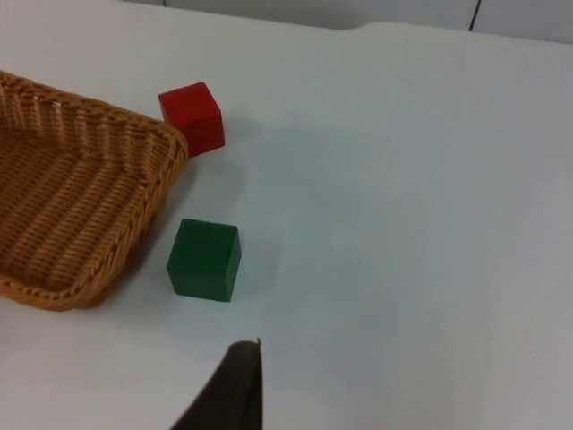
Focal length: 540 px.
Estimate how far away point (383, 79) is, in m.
0.628
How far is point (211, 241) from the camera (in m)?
0.447
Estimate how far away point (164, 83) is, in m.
0.621
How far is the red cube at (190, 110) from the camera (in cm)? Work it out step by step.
Real size: about 6.7 cm
Opposite edges: (183, 87), (204, 152)
Apparent size = sqrt((204 - 183)^2 + (152 - 87)^2) = 68 px
Depth = focal length * real size / apparent size = 540 * 6.7 / 68 = 53.2 cm
